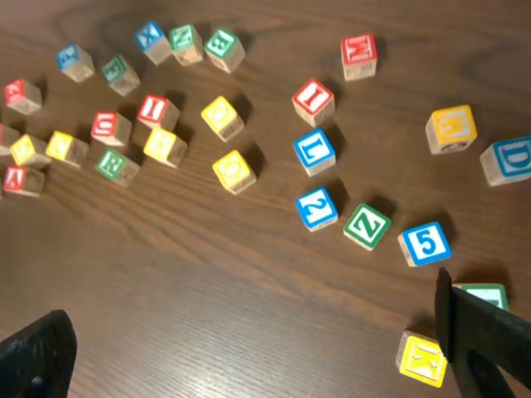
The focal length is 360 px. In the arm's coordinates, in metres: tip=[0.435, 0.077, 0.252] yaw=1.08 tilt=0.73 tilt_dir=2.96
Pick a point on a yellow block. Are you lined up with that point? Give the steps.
Yellow block: pixel (425, 363)
Where the gripper would land if lowered straight down: (315, 304)
Error right in the image ≈ 0.084 m
Error up in the image ≈ -0.041 m
Image right, in the arm's axes = (cos(yaw), sin(yaw)) = (cos(1.08), sin(1.08)) = (0.471, 0.882)
Image up, in the arm's axes = (-sin(yaw), cos(yaw)) = (-0.882, 0.471)
Move = error right * image right + error up * image up = 0.084 * (0.471, 0.882) + (-0.041) * (-0.882, 0.471) = (0.076, 0.055) m
Target = tip + move = (0.435, 0.077) + (0.076, 0.055) = (0.511, 0.132) m
Distance to move = sqrt(0.076^2 + 0.055^2) = 0.094 m
Lined up (within 0.02 m)? 0.094 >= 0.02, so no
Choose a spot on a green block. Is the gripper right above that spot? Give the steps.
Green block: pixel (368, 224)
Where the gripper would land if lowered straight down: (315, 304)
Error right in the image ≈ 0.050 m
Error up in the image ≈ 0.068 m
Image right, in the arm's axes = (cos(yaw), sin(yaw)) = (cos(1.08), sin(1.08)) = (0.471, 0.882)
Image up, in the arm's axes = (-sin(yaw), cos(yaw)) = (-0.882, 0.471)
Move = error right * image right + error up * image up = 0.050 * (0.471, 0.882) + 0.068 * (-0.882, 0.471) = (-0.036, 0.076) m
Target = tip + move = (0.435, 0.077) + (-0.036, 0.076) = (0.399, 0.153) m
Distance to move = sqrt((-0.036)^2 + 0.076^2) = 0.084 m
Lined up (within 0.02 m)? 0.084 >= 0.02, so no
